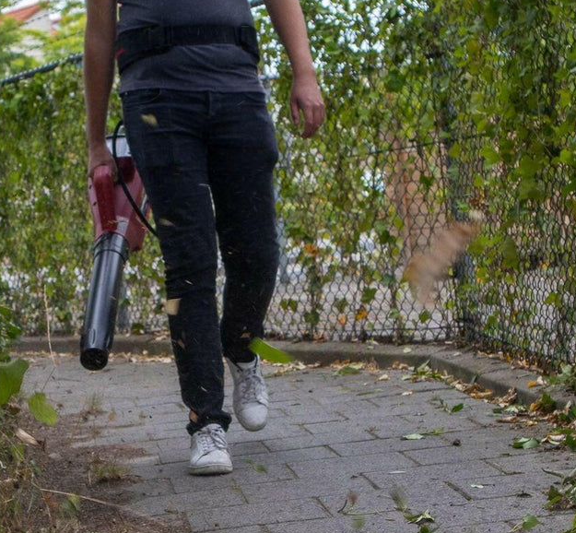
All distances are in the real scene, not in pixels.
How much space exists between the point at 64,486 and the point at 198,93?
5.02 ft

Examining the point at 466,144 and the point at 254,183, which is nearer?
the point at 254,183

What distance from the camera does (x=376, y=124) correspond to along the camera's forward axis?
796 cm

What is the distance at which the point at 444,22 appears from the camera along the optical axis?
725 cm

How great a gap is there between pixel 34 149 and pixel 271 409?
491 cm

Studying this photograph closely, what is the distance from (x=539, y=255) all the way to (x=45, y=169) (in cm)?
550

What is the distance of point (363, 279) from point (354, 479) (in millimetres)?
3671

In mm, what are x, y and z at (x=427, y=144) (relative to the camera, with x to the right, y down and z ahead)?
(751, -664, 7539)

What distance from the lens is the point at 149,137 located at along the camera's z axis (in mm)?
4930

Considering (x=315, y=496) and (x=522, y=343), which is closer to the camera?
(x=315, y=496)

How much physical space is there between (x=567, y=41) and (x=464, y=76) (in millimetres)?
1742

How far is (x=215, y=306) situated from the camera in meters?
5.06

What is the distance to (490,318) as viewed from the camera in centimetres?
680

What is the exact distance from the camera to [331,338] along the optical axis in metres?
8.79

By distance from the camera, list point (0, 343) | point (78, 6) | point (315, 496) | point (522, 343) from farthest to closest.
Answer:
point (78, 6) → point (522, 343) → point (0, 343) → point (315, 496)

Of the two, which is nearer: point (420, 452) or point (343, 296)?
point (420, 452)

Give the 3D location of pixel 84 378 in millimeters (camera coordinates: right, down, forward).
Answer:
(-1306, 719, 8601)

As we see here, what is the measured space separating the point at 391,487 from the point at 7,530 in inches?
51.6

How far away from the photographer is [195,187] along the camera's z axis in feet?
16.3

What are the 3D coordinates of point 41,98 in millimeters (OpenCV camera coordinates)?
(-1942, -1332, 10605)

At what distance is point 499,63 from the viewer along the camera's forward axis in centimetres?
601

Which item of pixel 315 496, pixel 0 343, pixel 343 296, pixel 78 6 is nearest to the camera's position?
pixel 315 496

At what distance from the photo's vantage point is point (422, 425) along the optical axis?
226 inches
